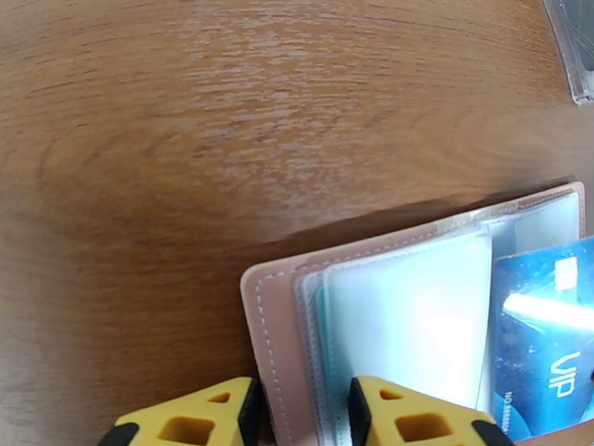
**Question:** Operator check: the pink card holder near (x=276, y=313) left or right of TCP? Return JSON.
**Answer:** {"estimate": "left"}

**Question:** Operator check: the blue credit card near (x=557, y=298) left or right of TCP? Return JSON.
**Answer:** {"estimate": "right"}

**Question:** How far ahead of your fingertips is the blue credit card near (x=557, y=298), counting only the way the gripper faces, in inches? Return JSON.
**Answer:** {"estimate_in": 0.4}

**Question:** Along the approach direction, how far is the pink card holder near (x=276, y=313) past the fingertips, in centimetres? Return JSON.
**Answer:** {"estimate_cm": 0.6}

